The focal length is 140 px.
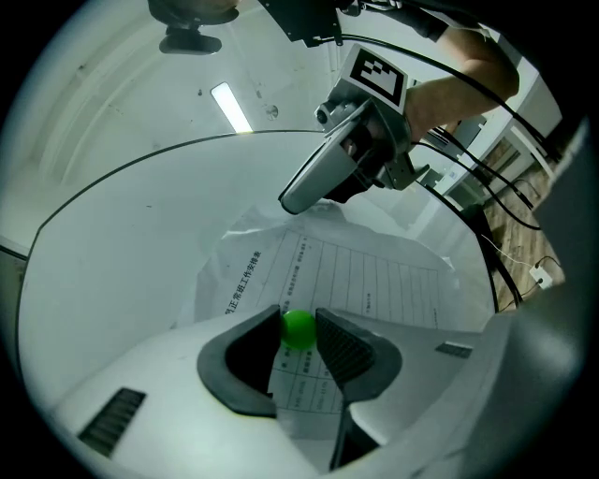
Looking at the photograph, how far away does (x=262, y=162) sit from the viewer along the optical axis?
0.26 metres

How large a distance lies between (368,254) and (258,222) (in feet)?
0.43

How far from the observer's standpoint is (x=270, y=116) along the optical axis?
1.37 metres

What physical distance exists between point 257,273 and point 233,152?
11.80 inches

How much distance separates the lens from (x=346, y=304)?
0.12 m

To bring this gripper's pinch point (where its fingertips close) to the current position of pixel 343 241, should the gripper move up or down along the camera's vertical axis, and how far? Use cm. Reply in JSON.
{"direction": "up", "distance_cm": 5.0}

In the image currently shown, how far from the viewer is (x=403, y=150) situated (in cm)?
10.0

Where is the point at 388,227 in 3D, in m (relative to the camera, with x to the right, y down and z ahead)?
(0.143, -0.017, 0.202)

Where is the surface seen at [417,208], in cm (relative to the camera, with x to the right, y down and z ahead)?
(30.6, -7.9, 29.6)

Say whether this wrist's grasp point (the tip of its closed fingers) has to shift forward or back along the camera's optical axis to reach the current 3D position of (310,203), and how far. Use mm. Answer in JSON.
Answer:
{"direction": "forward", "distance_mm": 26}

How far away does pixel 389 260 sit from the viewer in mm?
155

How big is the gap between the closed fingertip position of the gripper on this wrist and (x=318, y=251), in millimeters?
55

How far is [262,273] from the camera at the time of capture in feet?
0.39

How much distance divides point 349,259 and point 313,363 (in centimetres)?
10.3

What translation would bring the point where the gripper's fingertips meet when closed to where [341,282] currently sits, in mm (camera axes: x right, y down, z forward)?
(32, -12, 18)

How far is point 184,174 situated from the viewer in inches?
7.62

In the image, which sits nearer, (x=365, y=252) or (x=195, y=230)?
(x=195, y=230)

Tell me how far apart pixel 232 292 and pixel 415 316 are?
0.18 metres

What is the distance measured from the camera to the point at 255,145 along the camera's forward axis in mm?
323

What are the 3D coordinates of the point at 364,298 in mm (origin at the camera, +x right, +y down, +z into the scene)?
(62, 57, 120)

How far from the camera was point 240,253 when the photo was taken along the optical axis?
0.12m

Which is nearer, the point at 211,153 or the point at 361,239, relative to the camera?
the point at 361,239

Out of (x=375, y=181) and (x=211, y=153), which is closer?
(x=375, y=181)

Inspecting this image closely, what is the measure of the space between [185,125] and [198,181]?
196.6 centimetres

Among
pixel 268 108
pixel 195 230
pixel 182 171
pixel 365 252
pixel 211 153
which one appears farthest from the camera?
pixel 268 108

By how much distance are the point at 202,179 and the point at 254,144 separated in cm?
20.8

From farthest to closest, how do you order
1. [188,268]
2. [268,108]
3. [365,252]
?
[268,108] → [365,252] → [188,268]
